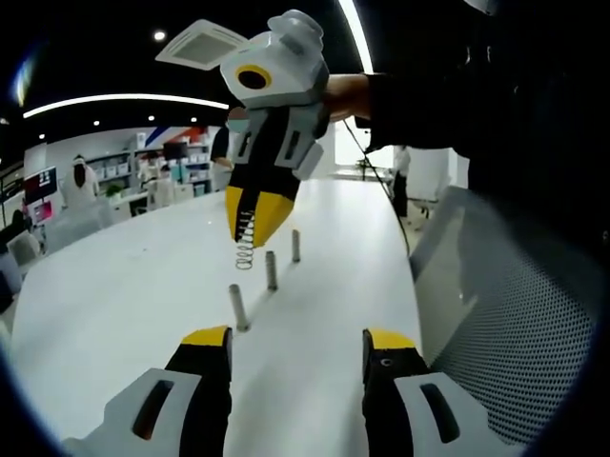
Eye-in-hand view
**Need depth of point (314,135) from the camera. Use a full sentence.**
The z-distance from the camera to point (314,135) is 0.146m.

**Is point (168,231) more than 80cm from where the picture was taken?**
No.

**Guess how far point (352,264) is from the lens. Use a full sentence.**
Point (352,264) lies at roughly 0.351m from the camera.

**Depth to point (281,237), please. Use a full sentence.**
The camera is separated from point (281,237) by 0.484m.

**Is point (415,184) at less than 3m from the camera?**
No.

